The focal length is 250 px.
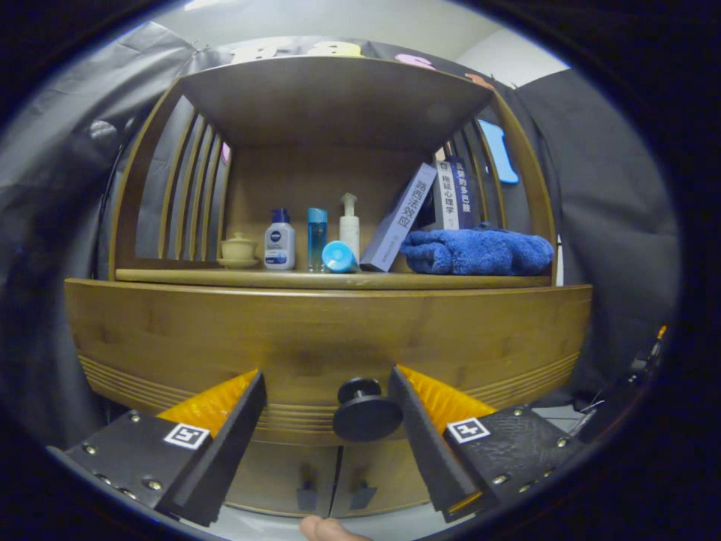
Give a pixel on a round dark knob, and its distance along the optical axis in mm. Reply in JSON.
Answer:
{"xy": [364, 412], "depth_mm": 115}

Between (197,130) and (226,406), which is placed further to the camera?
(197,130)

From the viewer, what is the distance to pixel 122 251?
0.182 meters

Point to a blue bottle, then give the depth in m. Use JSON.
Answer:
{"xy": [316, 239], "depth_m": 0.484}

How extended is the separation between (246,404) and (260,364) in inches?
1.90

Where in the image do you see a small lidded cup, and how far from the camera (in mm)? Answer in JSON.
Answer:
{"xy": [239, 248], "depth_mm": 432}

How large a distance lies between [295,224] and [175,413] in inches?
20.74

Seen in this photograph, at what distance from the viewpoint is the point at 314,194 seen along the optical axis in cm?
55.8

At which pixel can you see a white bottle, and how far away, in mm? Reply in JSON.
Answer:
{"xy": [279, 240], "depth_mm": 454}

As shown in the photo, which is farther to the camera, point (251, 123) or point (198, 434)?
point (251, 123)

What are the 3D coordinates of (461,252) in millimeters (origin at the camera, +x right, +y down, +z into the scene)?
(105, -22, 240)

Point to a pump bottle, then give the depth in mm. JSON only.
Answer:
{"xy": [350, 225], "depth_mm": 507}

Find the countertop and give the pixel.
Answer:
(328,280)

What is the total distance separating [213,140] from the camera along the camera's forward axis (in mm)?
392

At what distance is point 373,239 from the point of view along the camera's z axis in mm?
538

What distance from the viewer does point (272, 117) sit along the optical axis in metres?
0.402

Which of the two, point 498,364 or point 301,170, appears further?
point 301,170

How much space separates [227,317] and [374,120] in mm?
526

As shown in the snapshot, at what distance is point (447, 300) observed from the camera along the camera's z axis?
6.51 inches

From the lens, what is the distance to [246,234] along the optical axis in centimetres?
53.3

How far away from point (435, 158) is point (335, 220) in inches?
13.30

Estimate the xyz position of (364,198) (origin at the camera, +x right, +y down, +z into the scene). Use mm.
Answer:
(14, -199, 575)

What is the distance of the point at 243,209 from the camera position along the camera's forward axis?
0.531 m
